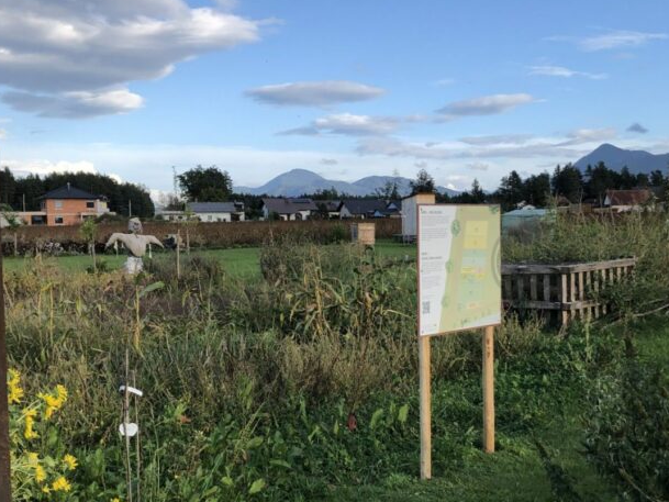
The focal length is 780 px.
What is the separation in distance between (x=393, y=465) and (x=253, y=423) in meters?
1.05

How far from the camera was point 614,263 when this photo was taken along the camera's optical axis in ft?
34.4

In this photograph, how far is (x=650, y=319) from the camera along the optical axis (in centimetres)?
996

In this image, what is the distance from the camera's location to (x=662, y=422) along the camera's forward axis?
10.5ft

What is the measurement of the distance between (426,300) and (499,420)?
1.71 meters

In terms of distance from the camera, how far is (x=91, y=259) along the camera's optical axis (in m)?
21.9

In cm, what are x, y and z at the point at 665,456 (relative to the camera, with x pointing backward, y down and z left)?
(-309, 84, -135)

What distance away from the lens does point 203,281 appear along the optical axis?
44.9 feet

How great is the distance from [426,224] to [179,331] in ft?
12.5

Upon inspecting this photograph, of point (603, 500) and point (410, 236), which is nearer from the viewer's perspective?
point (603, 500)

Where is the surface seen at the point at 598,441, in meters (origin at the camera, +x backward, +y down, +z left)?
(-3.32, 0.83, -1.15)

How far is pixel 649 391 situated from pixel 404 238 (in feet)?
124

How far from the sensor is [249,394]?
571cm

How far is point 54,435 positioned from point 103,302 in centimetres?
493

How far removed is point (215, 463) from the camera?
4.49m

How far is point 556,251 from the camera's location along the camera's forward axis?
11092mm

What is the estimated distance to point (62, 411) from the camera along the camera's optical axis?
16.4 ft

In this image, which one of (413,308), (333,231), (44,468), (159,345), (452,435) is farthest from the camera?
(333,231)

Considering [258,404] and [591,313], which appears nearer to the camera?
[258,404]

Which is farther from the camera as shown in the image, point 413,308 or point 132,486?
point 413,308

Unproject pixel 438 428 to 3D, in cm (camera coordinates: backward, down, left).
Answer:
(-577, 133, -78)

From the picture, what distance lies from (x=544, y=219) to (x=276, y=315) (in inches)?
263

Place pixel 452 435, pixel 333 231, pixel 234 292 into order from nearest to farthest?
pixel 452 435 → pixel 234 292 → pixel 333 231
